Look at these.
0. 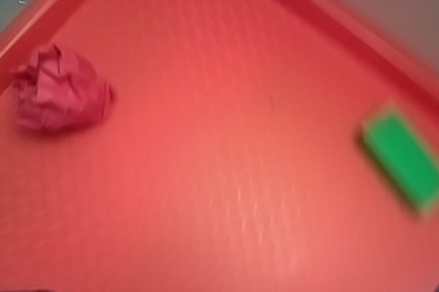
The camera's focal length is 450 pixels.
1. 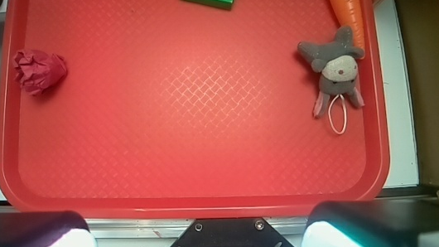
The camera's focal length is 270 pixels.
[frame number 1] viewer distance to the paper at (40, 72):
26.9 cm.
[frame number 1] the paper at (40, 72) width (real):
5.2 cm.
